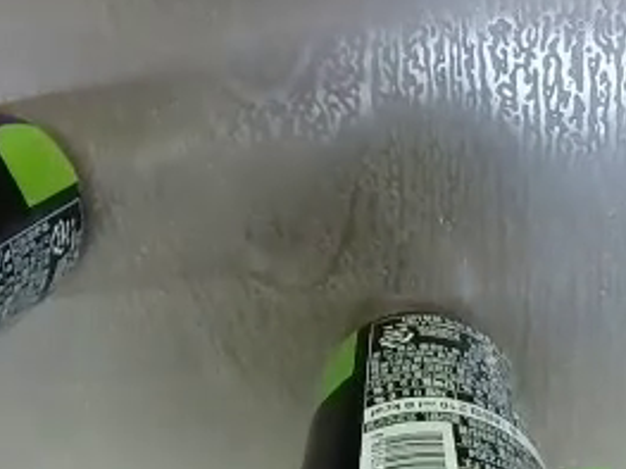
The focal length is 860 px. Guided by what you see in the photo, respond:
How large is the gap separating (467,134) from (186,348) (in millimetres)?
92

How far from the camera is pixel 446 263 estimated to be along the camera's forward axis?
21.4 centimetres

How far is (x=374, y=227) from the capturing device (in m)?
0.213

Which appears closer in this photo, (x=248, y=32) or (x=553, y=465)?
(x=248, y=32)

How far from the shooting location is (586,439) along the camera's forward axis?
0.728ft

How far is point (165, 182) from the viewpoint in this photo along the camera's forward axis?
0.709 ft

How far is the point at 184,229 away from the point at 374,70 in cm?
6.3

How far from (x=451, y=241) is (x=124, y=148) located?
85 millimetres

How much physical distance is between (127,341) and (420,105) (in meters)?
0.099

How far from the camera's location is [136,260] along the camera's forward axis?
0.222 m

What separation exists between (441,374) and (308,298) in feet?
0.231

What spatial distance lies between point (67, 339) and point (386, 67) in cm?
11.2

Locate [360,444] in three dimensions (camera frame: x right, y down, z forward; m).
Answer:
(0.007, 0.034, 0.136)

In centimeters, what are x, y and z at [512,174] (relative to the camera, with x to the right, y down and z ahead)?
(4.9, -1.5, 20.7)

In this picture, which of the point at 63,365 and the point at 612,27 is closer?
the point at 612,27

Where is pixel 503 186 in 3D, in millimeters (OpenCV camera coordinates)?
(46, -12, 208)

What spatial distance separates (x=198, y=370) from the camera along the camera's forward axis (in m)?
0.228

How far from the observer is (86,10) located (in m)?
0.207

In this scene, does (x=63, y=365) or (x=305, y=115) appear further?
(x=63, y=365)

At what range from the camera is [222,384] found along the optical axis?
229 mm

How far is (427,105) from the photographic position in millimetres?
204
